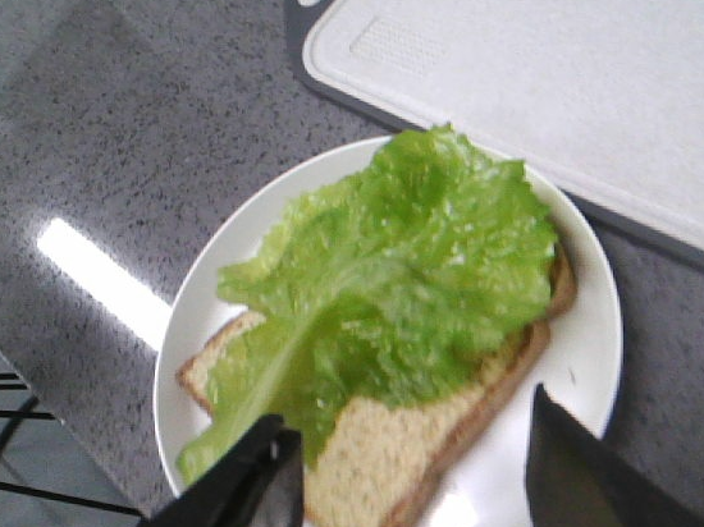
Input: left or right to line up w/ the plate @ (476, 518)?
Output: Right
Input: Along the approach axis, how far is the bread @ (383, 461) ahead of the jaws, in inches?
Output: 3.2 in
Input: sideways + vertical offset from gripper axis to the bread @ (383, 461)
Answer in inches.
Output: Left 0.3 in, then down 2.4 in
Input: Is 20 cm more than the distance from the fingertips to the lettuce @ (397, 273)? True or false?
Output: True
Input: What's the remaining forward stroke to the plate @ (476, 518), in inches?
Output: 2.8 in
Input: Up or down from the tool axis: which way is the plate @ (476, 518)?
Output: Down
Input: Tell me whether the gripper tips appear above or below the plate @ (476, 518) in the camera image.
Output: Above
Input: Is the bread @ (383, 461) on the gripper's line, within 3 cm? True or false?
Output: False
